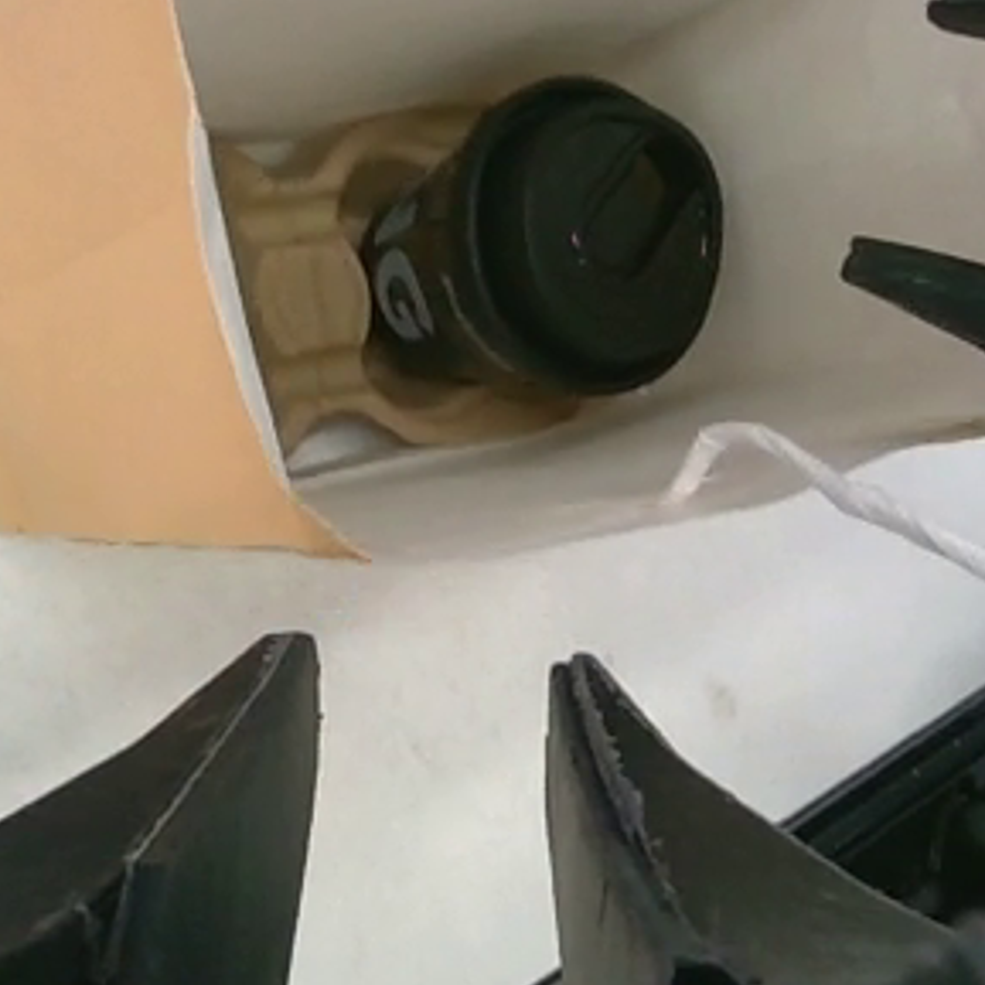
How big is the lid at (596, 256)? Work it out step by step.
Physical span ≈ 8.5 cm
Opposite edges: (596, 83), (596, 393)
Span in the image = 393 − 83 = 310 px
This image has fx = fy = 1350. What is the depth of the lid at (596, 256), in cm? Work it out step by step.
Distance from the camera = focal length × physical span / span in the image = 1350 × 8.5 / 310 = 37.0 cm
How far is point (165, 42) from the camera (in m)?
0.19
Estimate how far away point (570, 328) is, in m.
0.36
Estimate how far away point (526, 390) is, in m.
0.42
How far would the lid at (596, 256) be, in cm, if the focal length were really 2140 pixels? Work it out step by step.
Distance from the camera = focal length × physical span / span in the image = 2140 × 8.5 / 310 = 58.7 cm
